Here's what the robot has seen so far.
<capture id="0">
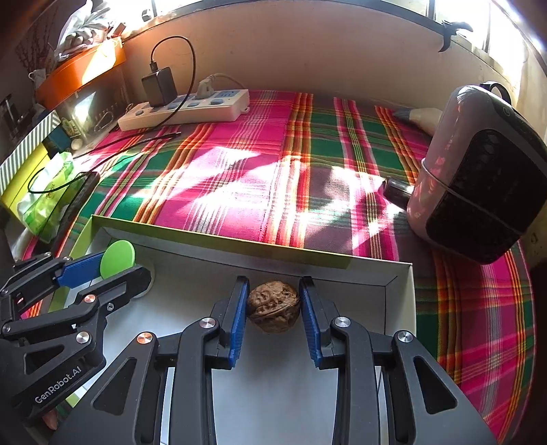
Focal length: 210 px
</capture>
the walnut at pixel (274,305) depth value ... 100mm.
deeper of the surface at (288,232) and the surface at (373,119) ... The surface at (373,119).
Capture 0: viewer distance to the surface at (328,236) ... 154mm.
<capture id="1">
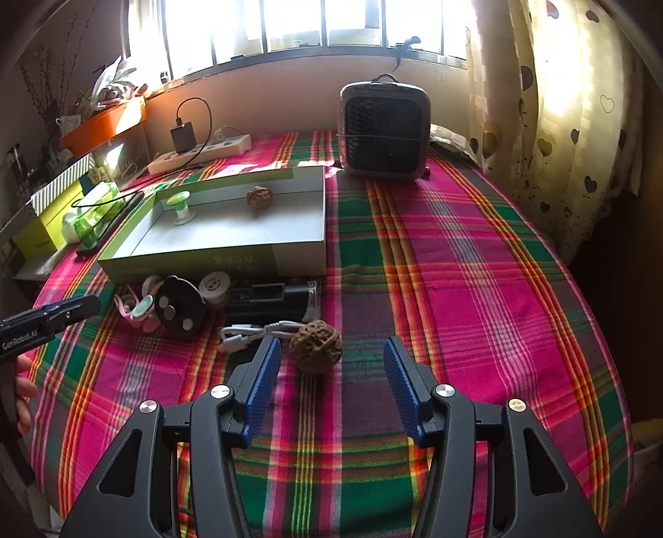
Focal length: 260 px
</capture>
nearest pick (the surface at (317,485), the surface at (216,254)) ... The surface at (317,485).
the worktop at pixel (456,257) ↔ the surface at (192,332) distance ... 230mm.
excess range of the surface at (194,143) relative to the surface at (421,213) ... 206mm.
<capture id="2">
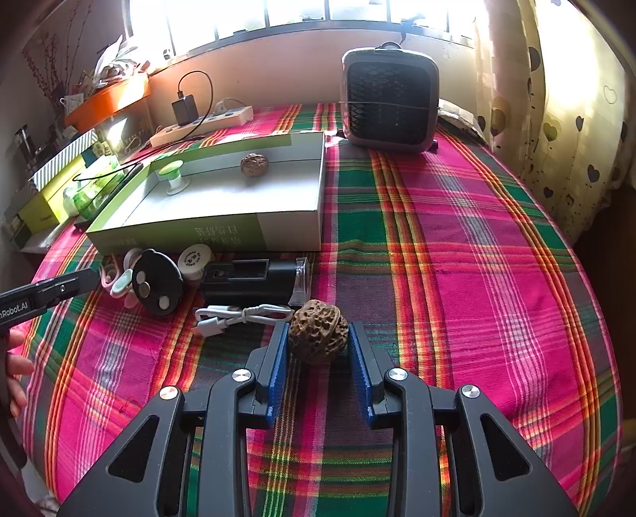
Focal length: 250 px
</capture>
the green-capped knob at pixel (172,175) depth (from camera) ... 236mm.
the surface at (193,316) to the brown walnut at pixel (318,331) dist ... 91mm.
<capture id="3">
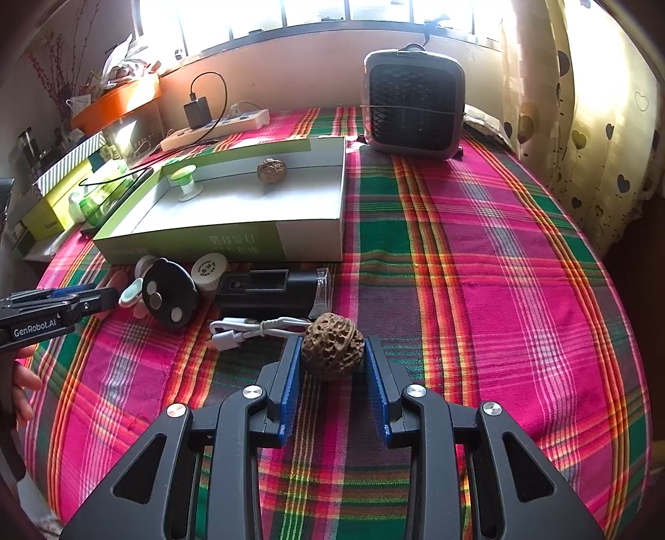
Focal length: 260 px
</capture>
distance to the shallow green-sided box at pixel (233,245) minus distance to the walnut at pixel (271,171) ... -69mm.
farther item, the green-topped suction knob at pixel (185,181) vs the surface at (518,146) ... The surface at (518,146).
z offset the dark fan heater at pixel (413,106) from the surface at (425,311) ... 76mm.
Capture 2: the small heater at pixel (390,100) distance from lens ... 217mm.
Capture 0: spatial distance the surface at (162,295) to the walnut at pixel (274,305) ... 84mm.
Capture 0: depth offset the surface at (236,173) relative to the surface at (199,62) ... -118mm.
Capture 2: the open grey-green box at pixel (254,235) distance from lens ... 160mm.
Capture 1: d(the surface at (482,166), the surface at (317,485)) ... 506mm.
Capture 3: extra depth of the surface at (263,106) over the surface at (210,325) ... 365mm.
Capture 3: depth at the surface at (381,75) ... 204mm.
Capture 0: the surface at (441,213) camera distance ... 110mm.
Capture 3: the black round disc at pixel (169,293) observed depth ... 140mm.
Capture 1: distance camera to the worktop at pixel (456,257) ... 213mm.
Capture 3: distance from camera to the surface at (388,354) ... 127mm.
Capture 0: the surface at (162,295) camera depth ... 130mm.
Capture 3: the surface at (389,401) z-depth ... 73mm.
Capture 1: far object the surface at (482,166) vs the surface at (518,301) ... The surface at (482,166).
